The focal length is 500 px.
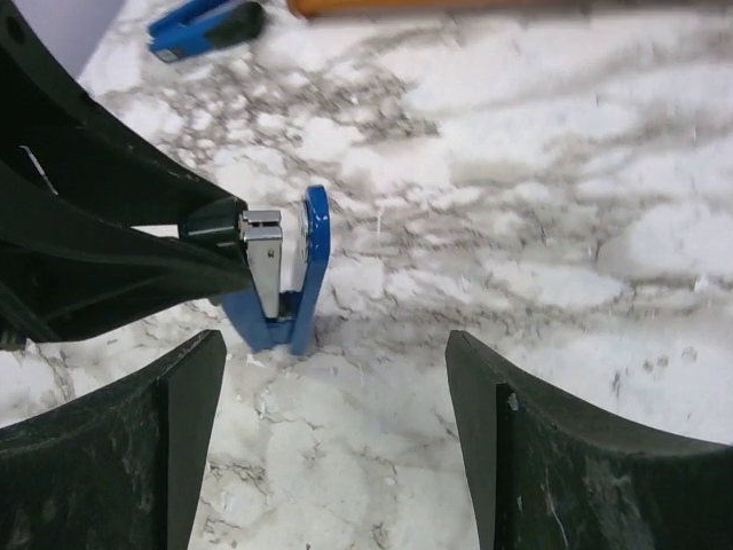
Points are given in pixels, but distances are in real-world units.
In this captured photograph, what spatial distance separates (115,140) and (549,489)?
18.2 cm

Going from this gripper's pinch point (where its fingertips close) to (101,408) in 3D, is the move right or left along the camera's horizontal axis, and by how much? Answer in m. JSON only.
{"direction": "left", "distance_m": 0.038}

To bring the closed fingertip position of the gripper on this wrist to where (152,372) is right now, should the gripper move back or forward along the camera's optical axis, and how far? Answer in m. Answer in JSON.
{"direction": "back", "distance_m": 0.042}

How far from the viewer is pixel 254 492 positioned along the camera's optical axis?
1.030 ft

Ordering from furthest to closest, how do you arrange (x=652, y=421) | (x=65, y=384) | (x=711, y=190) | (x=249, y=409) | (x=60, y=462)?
(x=65, y=384), (x=249, y=409), (x=711, y=190), (x=652, y=421), (x=60, y=462)

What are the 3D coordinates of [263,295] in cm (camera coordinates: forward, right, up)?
(23.9, -5.0, -1.0)

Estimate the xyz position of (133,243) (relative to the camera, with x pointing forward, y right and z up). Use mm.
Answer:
(172, -82, 11)

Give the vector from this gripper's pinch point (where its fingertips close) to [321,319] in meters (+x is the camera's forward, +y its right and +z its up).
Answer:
(0.192, -0.022, -0.011)

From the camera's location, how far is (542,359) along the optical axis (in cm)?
27.1

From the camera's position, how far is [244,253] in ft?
0.692

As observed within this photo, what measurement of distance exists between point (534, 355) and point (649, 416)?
6.1 cm

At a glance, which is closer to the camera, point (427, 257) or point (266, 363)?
point (427, 257)

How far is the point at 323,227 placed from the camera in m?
0.209

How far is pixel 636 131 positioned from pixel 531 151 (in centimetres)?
5.9

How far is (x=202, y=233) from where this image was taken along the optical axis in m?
0.207

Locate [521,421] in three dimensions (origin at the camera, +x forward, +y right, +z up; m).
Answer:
(0.085, 0.026, -0.025)

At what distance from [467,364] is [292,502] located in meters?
0.225

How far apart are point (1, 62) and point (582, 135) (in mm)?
295

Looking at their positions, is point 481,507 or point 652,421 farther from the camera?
point 652,421

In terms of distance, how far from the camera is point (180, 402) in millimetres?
110

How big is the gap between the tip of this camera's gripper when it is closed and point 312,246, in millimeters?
72

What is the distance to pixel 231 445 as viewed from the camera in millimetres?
334

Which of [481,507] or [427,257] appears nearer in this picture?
[481,507]

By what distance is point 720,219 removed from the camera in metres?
0.260

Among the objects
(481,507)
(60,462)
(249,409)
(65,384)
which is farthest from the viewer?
(65,384)

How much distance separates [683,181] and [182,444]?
0.938ft

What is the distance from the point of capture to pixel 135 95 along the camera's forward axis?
0.564m
